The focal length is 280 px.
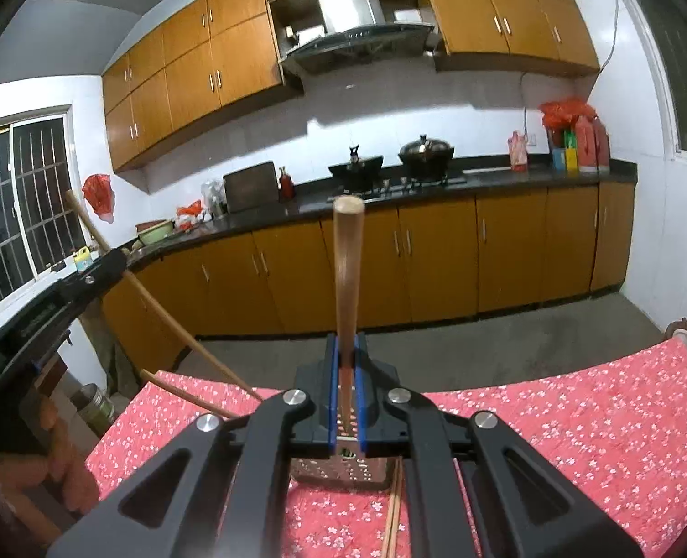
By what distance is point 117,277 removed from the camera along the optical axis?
0.147 meters

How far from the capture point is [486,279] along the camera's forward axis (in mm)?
1319

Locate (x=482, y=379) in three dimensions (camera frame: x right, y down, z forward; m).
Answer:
(0.625, 0.454, 1.095)

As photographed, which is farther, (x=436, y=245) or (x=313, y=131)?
(x=313, y=131)

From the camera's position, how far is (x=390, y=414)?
7.4 centimetres

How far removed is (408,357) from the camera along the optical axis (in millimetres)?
1352

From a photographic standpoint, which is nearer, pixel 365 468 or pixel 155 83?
pixel 365 468

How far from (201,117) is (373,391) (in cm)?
185.5

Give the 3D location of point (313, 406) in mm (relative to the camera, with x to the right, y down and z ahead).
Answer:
(-9, 37, 76)

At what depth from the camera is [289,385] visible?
4.365 feet

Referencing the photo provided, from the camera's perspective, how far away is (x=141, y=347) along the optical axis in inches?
52.42

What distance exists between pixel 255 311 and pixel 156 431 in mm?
1259

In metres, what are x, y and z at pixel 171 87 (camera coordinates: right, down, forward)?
(-1.134, -1.249, 1.258)

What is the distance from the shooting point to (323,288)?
4.858 ft

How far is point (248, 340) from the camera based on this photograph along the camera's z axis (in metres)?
1.774

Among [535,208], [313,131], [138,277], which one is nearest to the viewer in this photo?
[535,208]

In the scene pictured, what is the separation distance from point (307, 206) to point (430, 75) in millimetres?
1166

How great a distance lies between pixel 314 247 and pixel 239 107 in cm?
103.6

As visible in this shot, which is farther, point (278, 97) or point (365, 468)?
point (278, 97)

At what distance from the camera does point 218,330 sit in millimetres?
1762

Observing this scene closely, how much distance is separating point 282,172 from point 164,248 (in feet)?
3.064

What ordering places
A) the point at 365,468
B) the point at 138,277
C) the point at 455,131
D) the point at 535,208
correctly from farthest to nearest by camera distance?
the point at 455,131, the point at 138,277, the point at 535,208, the point at 365,468

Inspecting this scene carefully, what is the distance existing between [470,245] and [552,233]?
1.588 feet
